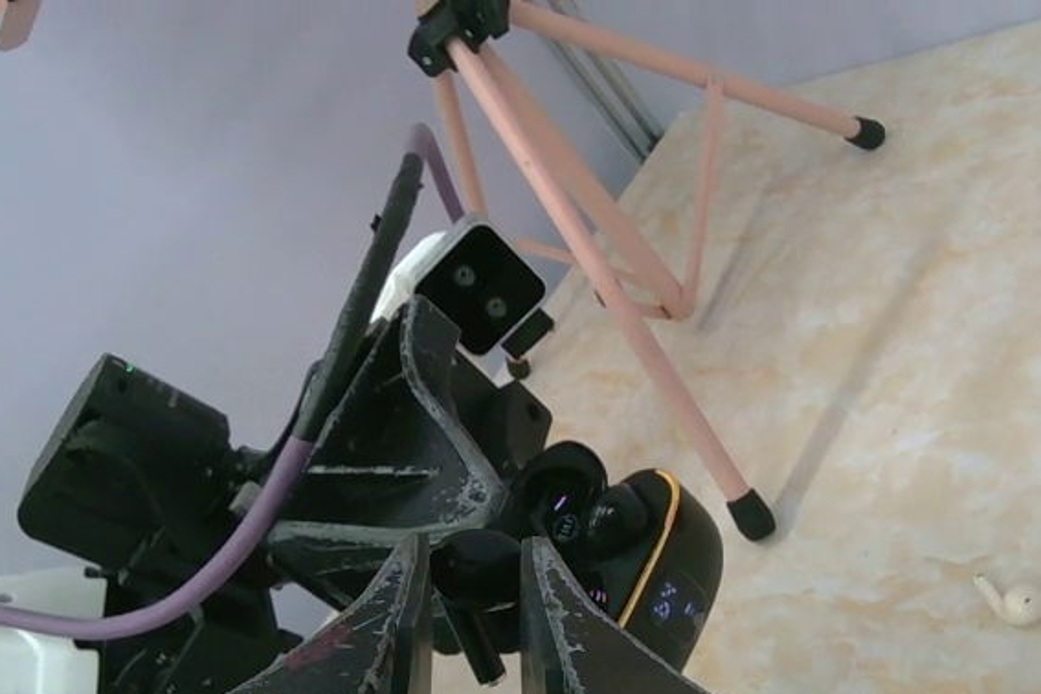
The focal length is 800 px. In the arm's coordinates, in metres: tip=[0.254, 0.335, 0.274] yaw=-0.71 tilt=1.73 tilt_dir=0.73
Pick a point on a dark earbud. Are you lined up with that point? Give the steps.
Dark earbud: pixel (467, 573)
Where the gripper would land if lowered straight down: (482, 555)
Gap right in the image ≈ -0.001 m
Gap up in the image ≈ -0.006 m
Image right, in the arm's axes = (cos(yaw), sin(yaw)) = (cos(-0.71), sin(-0.71)) = (0.758, -0.652)
Image up, in the arm's axes = (-sin(yaw), cos(yaw)) = (0.652, 0.758)
Move = gap right × image right + gap up × image up = -0.001 × (0.758, -0.652) + (-0.006) × (0.652, 0.758) = (-0.005, -0.004) m
Target = tip + move = (0.254, 0.335) + (-0.005, -0.004) = (0.249, 0.331) m
Length of the move = √((-0.005)² + (-0.004)²) = 0.006 m
Lined up (within 0.02 m)? 0.006 < 0.02, so yes
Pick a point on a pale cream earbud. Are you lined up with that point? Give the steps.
Pale cream earbud: pixel (1019, 599)
Where the gripper would land if lowered straight down: (482, 555)
Gap right in the image ≈ 0.078 m
Gap up in the image ≈ 0.110 m, ignoring height (the point only appears below the landing spot because of the viewpoint)
Image right, in the arm's axes = (cos(yaw), sin(yaw)) = (cos(-0.71), sin(-0.71)) = (0.758, -0.652)
Image up, in the arm's axes = (-sin(yaw), cos(yaw)) = (0.652, 0.758)
Move = gap right × image right + gap up × image up = 0.078 × (0.758, -0.652) + 0.110 × (0.652, 0.758) = (0.131, 0.033) m
Target = tip + move = (0.254, 0.335) + (0.131, 0.033) = (0.385, 0.368) m
Length of the move = √(0.131² + 0.033²) = 0.135 m
Lined up (within 0.02 m)? 0.135 ≥ 0.02, so no
